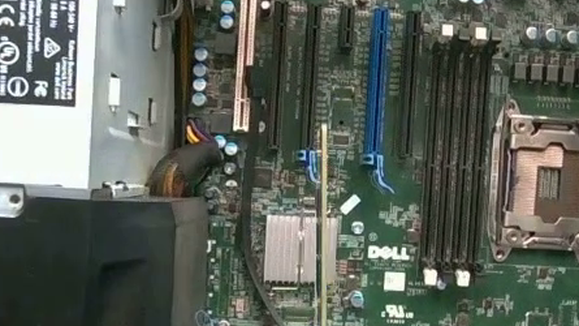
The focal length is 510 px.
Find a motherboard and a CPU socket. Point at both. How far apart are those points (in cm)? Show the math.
Motherboard: pixel (466, 77), depth ≈ 32.3 cm
CPU socket: pixel (549, 164), depth ≈ 32.7 cm
Gap across the image ≈ 7.8 cm
Depth gap = 32.7 - 32.3 = 0.4 cm
Distance = √(gap across the image² + depth gap²) = √(7.8² + 0.4²) = 7.8 cm
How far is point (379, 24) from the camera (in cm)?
31.4
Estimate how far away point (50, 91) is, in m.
0.176
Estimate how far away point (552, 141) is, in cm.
32.5
